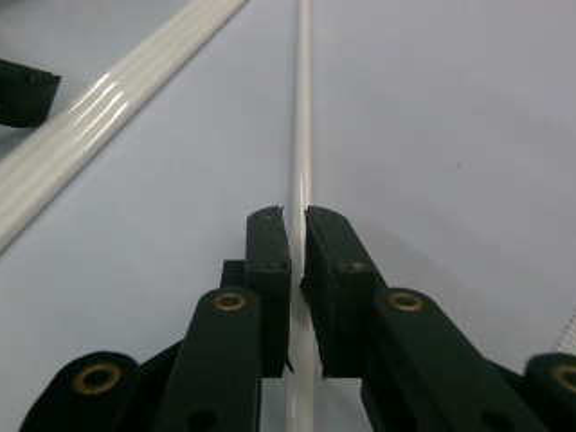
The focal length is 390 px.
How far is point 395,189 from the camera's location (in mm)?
131

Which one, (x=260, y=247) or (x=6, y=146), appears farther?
(x=6, y=146)

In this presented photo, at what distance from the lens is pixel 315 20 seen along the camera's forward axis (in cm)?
16.4

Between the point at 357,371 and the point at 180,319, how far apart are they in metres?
0.06

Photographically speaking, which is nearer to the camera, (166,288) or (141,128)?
(166,288)

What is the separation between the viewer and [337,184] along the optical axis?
0.13m

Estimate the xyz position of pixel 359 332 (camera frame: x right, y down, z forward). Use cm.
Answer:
(1.4, 2.2, 7.6)

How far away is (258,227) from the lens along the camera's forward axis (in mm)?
92

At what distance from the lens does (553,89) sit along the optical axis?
14.5cm

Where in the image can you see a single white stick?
[299, 108]

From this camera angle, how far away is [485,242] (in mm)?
123

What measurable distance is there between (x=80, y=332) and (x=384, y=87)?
0.13 metres

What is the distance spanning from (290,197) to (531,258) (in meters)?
0.07

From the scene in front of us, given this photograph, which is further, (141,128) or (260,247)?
(141,128)

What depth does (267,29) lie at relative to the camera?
0.534 feet

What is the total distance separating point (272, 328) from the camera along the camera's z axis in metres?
0.07

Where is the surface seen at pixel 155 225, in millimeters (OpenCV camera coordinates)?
(-44, 3, 128)

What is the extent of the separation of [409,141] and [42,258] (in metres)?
0.13
